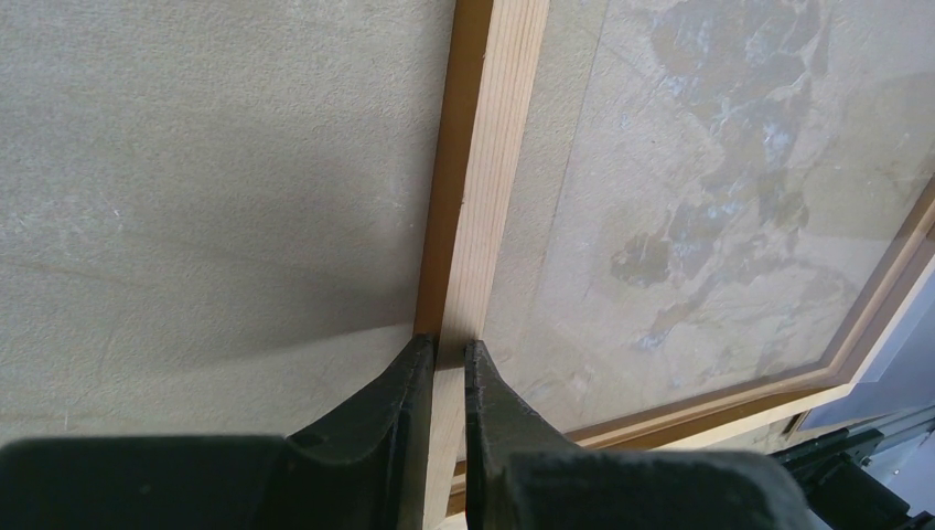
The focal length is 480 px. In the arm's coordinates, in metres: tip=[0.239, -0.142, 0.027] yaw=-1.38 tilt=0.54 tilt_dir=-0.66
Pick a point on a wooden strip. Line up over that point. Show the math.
Wooden strip: at (497, 28)
Spot straight below the gripper: (430, 318)
Offset right in the image: about 0.015 m
Offset up in the image: about 0.089 m
Image right, in the arm's axes = (cos(yaw), sin(yaw)) = (cos(-1.38), sin(-1.38)) = (0.190, -0.982)
Image up, in the arm's axes = (-sin(yaw), cos(yaw)) = (0.982, 0.190)
Move = offset right * image right + offset up * image up = 0.015 * (0.190, -0.982) + 0.089 * (0.982, 0.190) = (0.090, 0.002) m
Target = tip + move = (0.239, -0.142) + (0.090, 0.002) = (0.329, -0.140) m
Distance to move = sqrt(0.090^2 + 0.002^2) = 0.090 m
Lined up already (within 0.02 m)? 0.090 >= 0.02, so no
